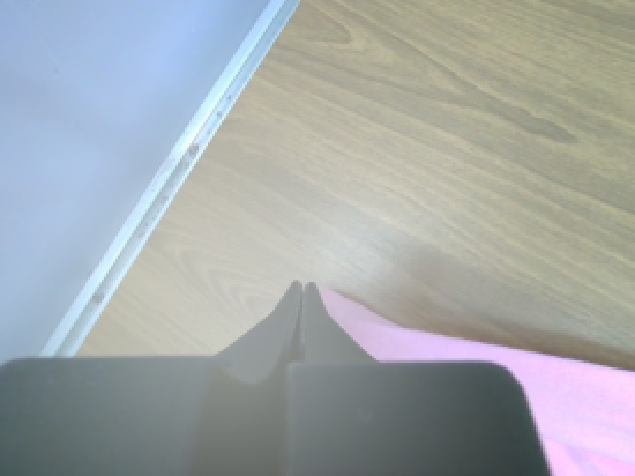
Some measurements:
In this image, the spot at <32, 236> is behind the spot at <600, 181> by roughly 3.7 cm.
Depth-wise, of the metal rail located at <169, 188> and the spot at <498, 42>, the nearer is the spot at <498, 42>.
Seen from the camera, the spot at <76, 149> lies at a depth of 22.5 cm.
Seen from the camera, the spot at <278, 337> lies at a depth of 9.1 cm.
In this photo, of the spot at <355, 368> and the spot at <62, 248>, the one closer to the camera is the spot at <355, 368>.
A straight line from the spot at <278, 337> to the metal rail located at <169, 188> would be 20.0 cm long.
